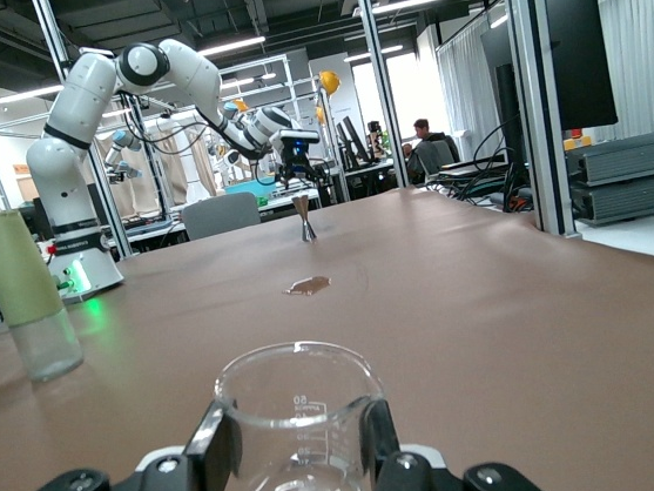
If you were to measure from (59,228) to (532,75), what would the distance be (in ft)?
3.549

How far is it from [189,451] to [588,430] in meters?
0.267

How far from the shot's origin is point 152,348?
0.646 meters

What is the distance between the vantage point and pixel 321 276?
806mm

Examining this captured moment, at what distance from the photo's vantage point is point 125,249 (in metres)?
1.810

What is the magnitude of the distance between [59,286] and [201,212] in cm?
161.2

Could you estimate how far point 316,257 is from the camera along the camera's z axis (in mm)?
975

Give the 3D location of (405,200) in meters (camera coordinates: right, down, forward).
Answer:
(0.258, -0.148, 1.494)

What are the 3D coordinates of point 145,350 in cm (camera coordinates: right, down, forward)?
(-26.0, 15.1, 64.7)

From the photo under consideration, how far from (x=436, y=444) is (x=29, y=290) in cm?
56.0

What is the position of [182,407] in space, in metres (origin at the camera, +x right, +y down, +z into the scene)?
(-0.144, 0.161, 0.448)

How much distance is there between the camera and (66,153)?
42.28 inches

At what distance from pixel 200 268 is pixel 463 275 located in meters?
0.764

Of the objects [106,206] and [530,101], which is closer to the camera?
[530,101]

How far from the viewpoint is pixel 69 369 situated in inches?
24.90

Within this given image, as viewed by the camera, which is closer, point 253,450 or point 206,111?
point 253,450

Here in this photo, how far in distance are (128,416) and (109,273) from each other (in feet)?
2.678

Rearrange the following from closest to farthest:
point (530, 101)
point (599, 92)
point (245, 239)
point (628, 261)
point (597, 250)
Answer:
1. point (628, 261)
2. point (597, 250)
3. point (530, 101)
4. point (599, 92)
5. point (245, 239)

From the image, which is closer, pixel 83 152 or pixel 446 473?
pixel 446 473

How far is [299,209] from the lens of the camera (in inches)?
46.26

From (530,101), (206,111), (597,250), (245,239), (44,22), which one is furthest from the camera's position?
(44,22)

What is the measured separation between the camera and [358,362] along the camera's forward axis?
15.8cm

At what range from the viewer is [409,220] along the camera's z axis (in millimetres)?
1152
